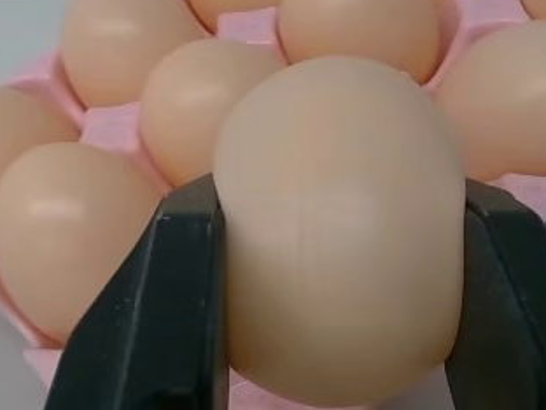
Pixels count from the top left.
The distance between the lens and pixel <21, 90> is 18.9 cm.
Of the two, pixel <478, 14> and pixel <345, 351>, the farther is pixel <478, 14>.
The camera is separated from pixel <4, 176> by 14.9 cm.
